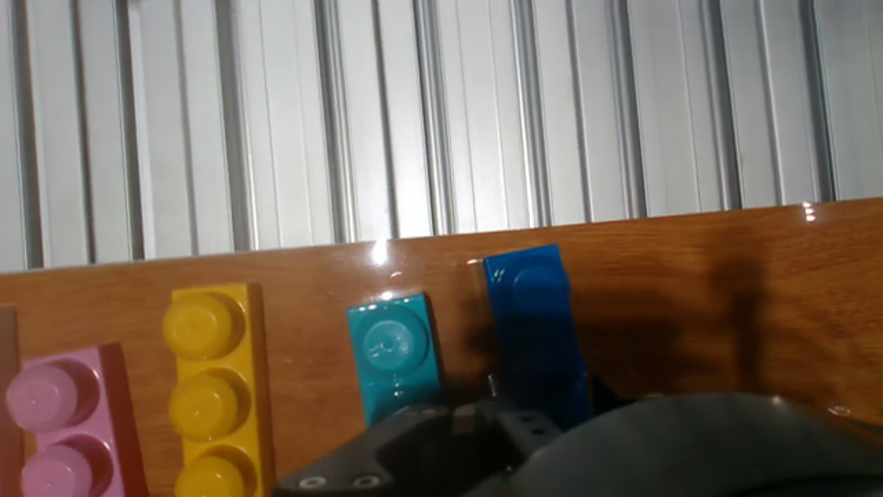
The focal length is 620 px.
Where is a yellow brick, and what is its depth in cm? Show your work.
Pixel: (213, 323)
Edge pixels: (173, 395), (267, 388)
Size in the image = sqrt((267 - 173)^2 + (395 - 388)^2) = 94 px
Actual size ≈ 3.8 cm
Distance from the camera = focal length * actual size / size in the image = 620 * 3.8 / 94 = 25.1 cm
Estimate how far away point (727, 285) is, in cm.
28.8
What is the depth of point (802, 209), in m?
0.291
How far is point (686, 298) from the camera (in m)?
0.287
